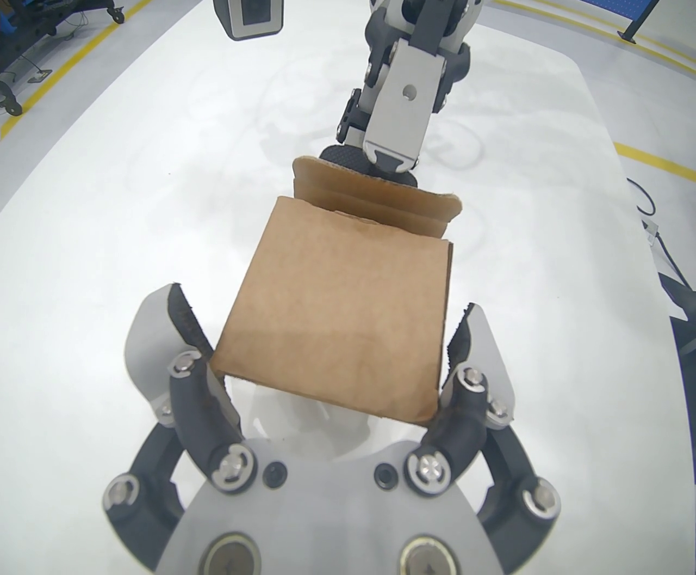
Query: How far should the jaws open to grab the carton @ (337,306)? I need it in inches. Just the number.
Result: 3.4
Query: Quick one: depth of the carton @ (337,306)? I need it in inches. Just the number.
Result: 4.2
